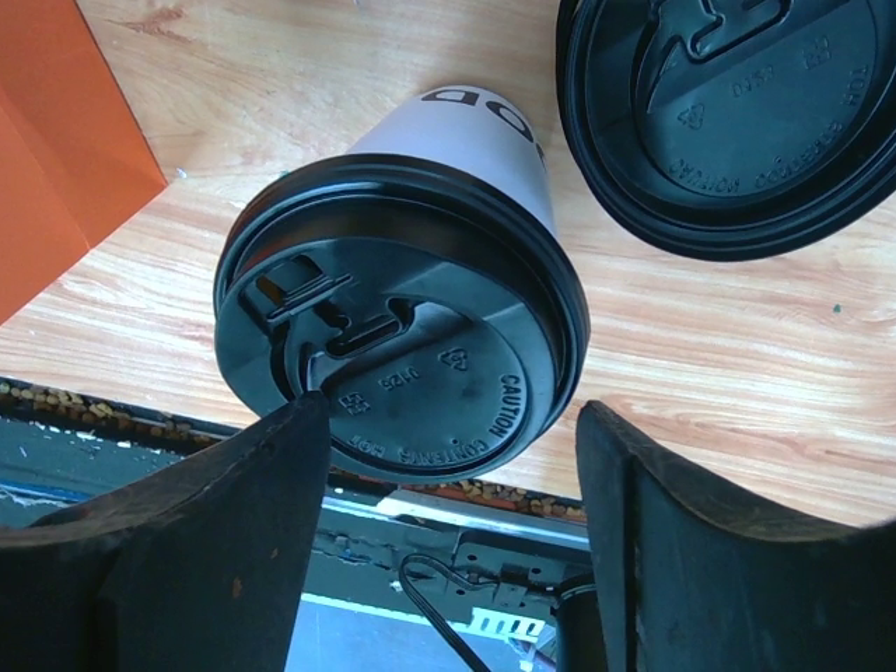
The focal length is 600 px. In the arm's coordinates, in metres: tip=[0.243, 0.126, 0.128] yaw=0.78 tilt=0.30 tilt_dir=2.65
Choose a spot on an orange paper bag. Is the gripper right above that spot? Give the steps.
Orange paper bag: at (21, 164)
Where the gripper would land: (451, 405)
Offset right in the picture ≈ -0.139 m
Offset up in the picture ≈ 0.042 m
Picture right, in the arm's axes = (cos(yaw), sin(yaw)) = (cos(0.78), sin(0.78)) = (0.711, 0.703)
Picture up, in the arm's axes = (-sin(yaw), cos(yaw)) = (-0.703, 0.711)
Move = offset right × picture right + offset up × picture up = -0.139 × (0.711, 0.703) + 0.042 × (-0.703, 0.711) = (-0.128, -0.068) m
New position = tip + move = (0.243, 0.126) + (-0.128, -0.068) = (0.115, 0.058) m
Length of the move = √((-0.128)² + (-0.068)²) = 0.145 m
Lined up (within 0.02 m)? 0.145 ≥ 0.02, so no
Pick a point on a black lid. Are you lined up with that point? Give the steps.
Black lid: at (755, 111)
Where the gripper would land: (451, 405)
Offset right in the picture ≈ 0.073 m
Offset up in the picture ≈ 0.058 m
Picture right, in the arm's axes = (cos(yaw), sin(yaw)) = (cos(0.78), sin(0.78)) = (0.711, 0.703)
Picture up, in the arm's axes = (-sin(yaw), cos(yaw)) = (-0.703, 0.711)
Move = offset right × picture right + offset up × picture up = 0.073 × (0.711, 0.703) + 0.058 × (-0.703, 0.711) = (0.011, 0.093) m
New position = tip + move = (0.243, 0.126) + (0.011, 0.093) = (0.254, 0.219) m
Length of the move = √(0.011² + 0.093²) = 0.094 m
Lined up (within 0.02 m)? 0.094 ≥ 0.02, so no
